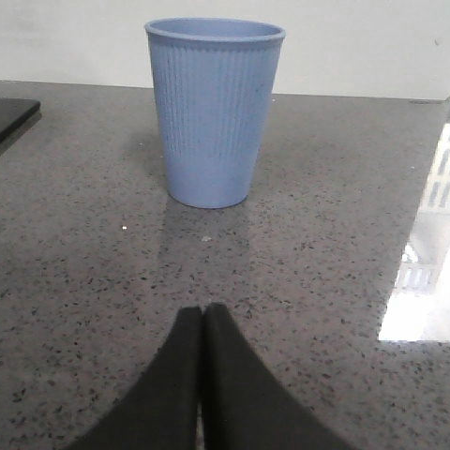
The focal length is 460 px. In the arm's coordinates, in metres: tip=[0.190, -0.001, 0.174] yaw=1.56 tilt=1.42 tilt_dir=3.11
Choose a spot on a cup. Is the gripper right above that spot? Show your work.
Cup: at (216, 113)
Going straight down, the gripper lands: below the image
Offset right in the image ≈ 0.005 m
Offset up in the image ≈ 0.168 m
Image right, in the arm's axes = (cos(yaw), sin(yaw)) = (cos(1.56), sin(1.56)) = (0.011, 1.000)
Image up, in the arm's axes = (-sin(yaw), cos(yaw)) = (-1.000, 0.011)
Move = offset right · image right + offset up · image up = 0.005 · (0.011, 1.000) + 0.168 · (-1.000, 0.011) = (-0.168, 0.007) m
New position = tip + move = (0.190, -0.001) + (-0.168, 0.007) = (0.022, 0.006) m
Length of the move = √((-0.168)² + 0.007²) = 0.168 m
Lined up (within 0.02 m)? 0.168 ≥ 0.02, so no
